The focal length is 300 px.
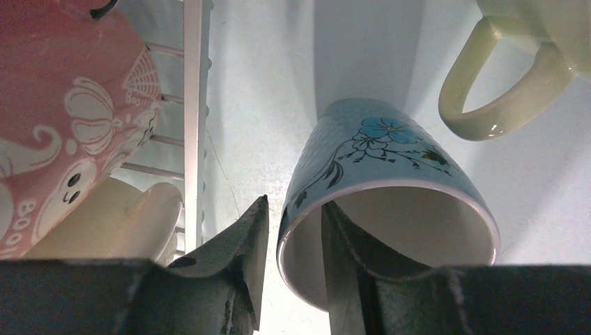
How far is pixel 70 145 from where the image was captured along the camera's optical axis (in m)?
0.090

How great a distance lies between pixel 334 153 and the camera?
117mm

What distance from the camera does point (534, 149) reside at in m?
0.198

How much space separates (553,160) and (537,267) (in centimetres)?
22.3

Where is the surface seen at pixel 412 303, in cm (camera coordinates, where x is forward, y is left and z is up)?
(4.3, -1.6, -2.0)

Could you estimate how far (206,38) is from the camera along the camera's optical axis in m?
0.113

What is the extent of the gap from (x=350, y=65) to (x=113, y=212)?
151 mm

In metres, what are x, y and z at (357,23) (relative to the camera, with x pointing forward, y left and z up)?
(0.162, -0.032, 0.078)

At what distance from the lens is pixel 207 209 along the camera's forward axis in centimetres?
24.8

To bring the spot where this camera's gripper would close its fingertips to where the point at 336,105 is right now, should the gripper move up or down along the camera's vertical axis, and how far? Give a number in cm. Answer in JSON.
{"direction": "up", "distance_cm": 5.4}

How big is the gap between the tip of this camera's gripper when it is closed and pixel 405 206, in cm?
6.3

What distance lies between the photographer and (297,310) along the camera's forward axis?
328 mm

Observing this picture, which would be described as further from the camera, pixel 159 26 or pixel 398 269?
pixel 159 26

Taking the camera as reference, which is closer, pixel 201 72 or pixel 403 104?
pixel 201 72

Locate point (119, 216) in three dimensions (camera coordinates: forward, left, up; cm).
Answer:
(15.0, 9.0, -2.4)

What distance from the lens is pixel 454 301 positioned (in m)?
0.032

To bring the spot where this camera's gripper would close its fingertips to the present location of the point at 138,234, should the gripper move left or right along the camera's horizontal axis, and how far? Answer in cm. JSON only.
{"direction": "left", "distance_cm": 6.3}

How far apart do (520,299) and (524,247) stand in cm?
28.2

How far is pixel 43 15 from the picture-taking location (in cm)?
9.1

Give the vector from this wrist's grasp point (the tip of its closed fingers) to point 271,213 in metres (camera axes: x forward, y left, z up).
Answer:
(0.096, 0.020, -0.020)

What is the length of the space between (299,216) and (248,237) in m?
0.020

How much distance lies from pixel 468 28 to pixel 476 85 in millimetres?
34

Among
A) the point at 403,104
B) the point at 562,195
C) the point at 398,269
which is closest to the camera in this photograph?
the point at 398,269

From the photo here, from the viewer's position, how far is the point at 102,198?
15.8cm

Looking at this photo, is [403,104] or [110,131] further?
[403,104]

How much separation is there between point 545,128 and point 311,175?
17.2 cm

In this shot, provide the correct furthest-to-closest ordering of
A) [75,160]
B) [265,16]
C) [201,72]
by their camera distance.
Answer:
[265,16], [201,72], [75,160]
